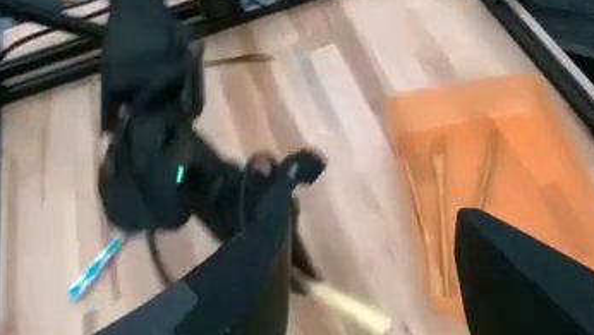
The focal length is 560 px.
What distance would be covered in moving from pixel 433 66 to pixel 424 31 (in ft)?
0.228

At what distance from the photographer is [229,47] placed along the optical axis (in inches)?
33.28

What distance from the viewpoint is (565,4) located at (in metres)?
1.133

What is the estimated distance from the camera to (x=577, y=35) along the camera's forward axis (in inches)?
42.78

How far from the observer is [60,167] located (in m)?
0.767

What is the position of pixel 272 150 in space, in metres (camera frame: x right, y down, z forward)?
(-0.031, -0.023, 0.721)

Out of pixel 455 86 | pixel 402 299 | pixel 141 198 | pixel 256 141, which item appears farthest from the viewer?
pixel 256 141

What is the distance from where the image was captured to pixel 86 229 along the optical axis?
0.701 meters

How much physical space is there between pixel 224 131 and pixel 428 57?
301 mm

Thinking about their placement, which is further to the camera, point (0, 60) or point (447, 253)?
point (0, 60)

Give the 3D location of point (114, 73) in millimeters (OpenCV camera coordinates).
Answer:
(-153, -80, 471)

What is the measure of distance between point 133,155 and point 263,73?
389mm

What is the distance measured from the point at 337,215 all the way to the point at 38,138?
1.482 ft

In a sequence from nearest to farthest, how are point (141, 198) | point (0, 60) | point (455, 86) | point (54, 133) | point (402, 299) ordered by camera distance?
1. point (141, 198)
2. point (402, 299)
3. point (455, 86)
4. point (54, 133)
5. point (0, 60)

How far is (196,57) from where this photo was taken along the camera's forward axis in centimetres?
47.6

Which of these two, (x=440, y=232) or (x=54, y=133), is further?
(x=54, y=133)

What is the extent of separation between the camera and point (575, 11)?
111.9 cm

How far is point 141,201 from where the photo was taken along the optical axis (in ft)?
1.443

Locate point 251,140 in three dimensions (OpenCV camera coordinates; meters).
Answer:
(-0.059, -0.037, 0.738)

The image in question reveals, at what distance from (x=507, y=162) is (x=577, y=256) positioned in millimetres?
133

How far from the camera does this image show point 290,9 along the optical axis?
87.2cm

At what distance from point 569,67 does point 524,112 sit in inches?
3.54

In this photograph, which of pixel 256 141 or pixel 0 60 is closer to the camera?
pixel 256 141
